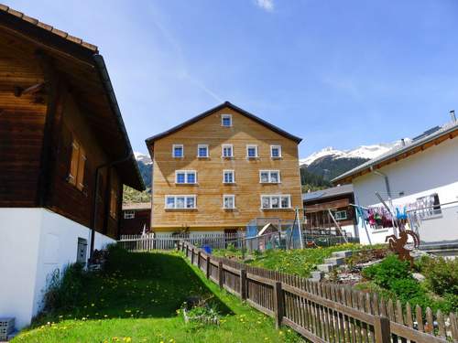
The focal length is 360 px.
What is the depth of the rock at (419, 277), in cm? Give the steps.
Endpoints: (412, 273), (424, 280)
Real size: about 37.9 cm
Apparent size = sqrt((424 - 412)^2 + (280 - 273)^2) = 14 px
Depth = focal length * real size / apparent size = 360 * 37.9 / 14 = 974.6 cm
